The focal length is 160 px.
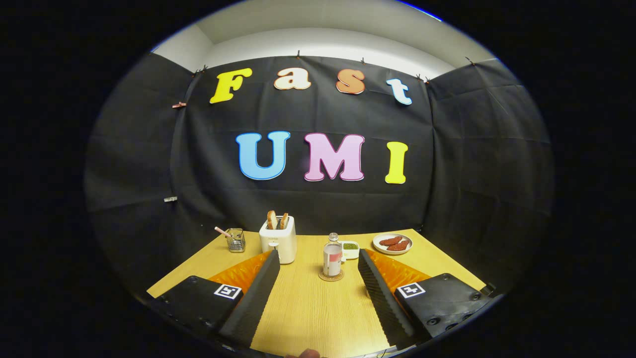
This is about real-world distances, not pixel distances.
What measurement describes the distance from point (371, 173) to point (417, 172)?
37.5 centimetres

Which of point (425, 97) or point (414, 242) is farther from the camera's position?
point (425, 97)

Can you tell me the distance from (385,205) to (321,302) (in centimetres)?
80.4

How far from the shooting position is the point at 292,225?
62.2 cm

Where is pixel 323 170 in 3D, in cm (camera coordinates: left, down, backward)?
(-0.9, -9.9, -90.6)

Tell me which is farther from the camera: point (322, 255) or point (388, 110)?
point (388, 110)

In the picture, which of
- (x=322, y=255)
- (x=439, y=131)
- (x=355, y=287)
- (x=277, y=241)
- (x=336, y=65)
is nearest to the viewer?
(x=355, y=287)

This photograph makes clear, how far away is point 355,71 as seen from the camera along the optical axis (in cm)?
85.8

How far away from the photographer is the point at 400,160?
0.976 m

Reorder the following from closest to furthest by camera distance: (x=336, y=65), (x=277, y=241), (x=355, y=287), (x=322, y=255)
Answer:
(x=355, y=287) → (x=277, y=241) → (x=322, y=255) → (x=336, y=65)

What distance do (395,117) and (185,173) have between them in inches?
57.03

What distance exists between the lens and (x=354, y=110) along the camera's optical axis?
893 millimetres

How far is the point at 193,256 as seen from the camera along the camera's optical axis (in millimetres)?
459

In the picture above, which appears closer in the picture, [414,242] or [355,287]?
[355,287]

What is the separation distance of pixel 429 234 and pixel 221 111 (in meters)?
1.777

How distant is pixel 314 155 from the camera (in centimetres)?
88.9

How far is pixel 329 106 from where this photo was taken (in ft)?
2.848

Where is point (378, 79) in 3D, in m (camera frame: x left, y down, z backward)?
(-0.419, -0.888, -0.891)

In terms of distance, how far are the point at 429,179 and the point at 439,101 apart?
75.9cm

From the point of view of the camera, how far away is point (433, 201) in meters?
1.030

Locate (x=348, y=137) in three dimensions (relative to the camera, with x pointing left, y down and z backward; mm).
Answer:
(-155, -320, -908)

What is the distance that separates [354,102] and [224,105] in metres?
0.820

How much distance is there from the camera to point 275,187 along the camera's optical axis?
2.871 ft
